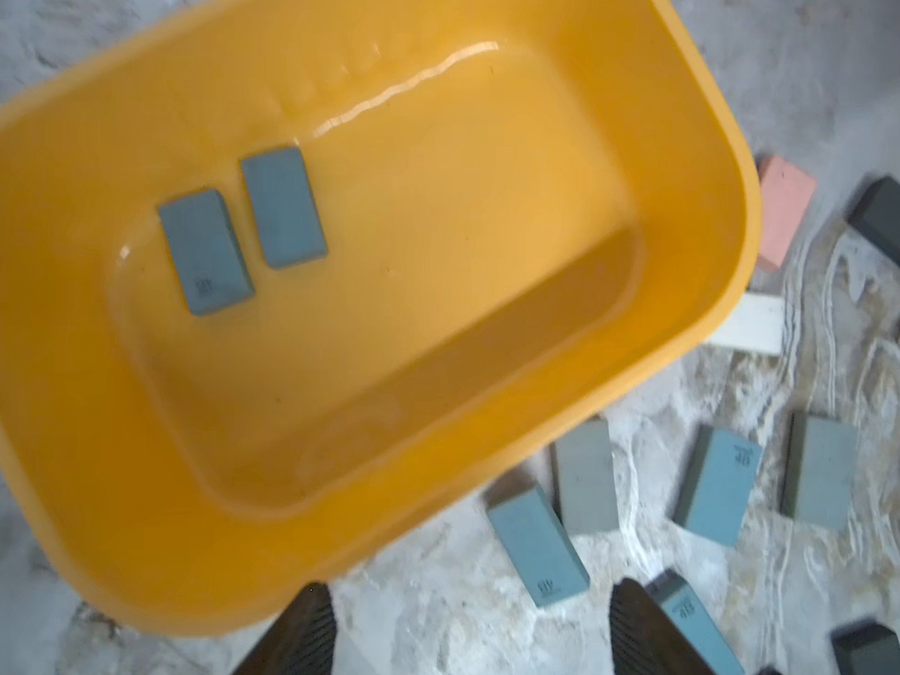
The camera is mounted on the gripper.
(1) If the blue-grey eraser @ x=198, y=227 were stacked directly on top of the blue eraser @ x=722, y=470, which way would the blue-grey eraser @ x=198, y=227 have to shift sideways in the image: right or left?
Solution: right
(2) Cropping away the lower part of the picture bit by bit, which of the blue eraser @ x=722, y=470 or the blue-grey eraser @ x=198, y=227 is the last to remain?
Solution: the blue-grey eraser
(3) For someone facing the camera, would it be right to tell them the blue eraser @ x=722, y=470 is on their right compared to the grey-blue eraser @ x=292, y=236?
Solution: no
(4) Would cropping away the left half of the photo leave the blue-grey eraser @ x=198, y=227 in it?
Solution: no
